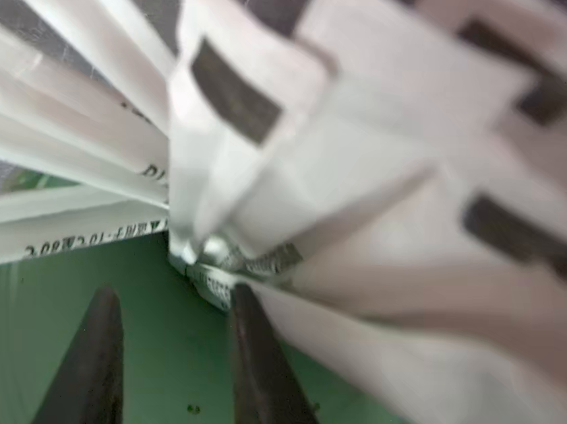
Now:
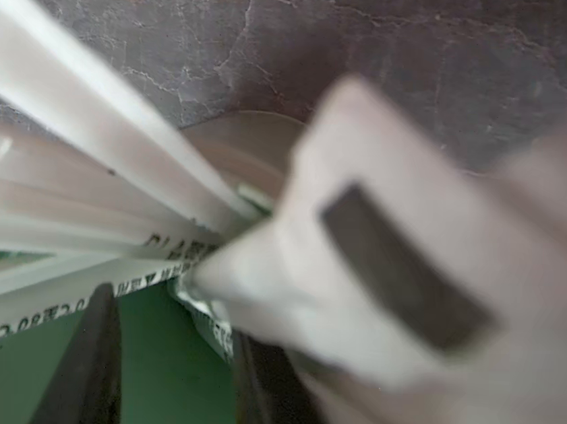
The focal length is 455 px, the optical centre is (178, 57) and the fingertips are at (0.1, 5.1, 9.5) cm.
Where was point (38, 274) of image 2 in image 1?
[60, 203]
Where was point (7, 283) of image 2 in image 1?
[35, 207]
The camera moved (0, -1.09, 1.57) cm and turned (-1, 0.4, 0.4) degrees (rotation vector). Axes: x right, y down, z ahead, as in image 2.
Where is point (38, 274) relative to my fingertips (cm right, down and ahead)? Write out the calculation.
Same point in image 1: (60, 203)
Lens distortion: small
Without the rotation = (60, 203) rotated by (1, -0.4, -0.4) degrees = (58, 195)
Shift in y = 195 - 274 = -79 px
Pixels from centre = 195 - 57 = 138 px
Depth = (focal length * move down - pixels from centre * move ahead) / shift = (455 * (-1.09) - 138 * 1.57) / (-79) = (-495.95 - 216.66) / (-79) = -712.61 / (-79) = 9.0 cm
Right of the camera: about -2.8 cm
Down from the camera: about 4.0 cm
From the fingertips = (right, down, depth) - fingertips = (-2.8, 4.0, 9.0) - (0.1, 5.1, 9.5) = (-2.9, -1.1, -0.5) cm
Is that point where the fingertips would close? maybe
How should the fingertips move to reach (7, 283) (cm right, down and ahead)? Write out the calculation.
Same point in image 1: (35, 207)
Lens distortion: small
Without the rotation = (35, 207) rotated by (1, -0.4, -0.4) degrees = (33, 200)
Shift in y = 200 - 283 = -83 px
Pixels from centre = 200 - 57 = 143 px
Depth = (focal length * move down - pixels from centre * move ahead) / shift = (455 * (-1.09) - 143 * 1.57) / (-83) = (-495.95 - 224.51) / (-83) = -720.46 / (-83) = 8.7 cm
Right of the camera: about -3.3 cm
Down from the camera: about 4.0 cm
From the fingertips = (right, down, depth) - fingertips = (-3.3, 4.0, 8.7) - (0.1, 5.1, 9.5) = (-3.4, -1.1, -0.8) cm
Is that point where the fingertips would close? maybe
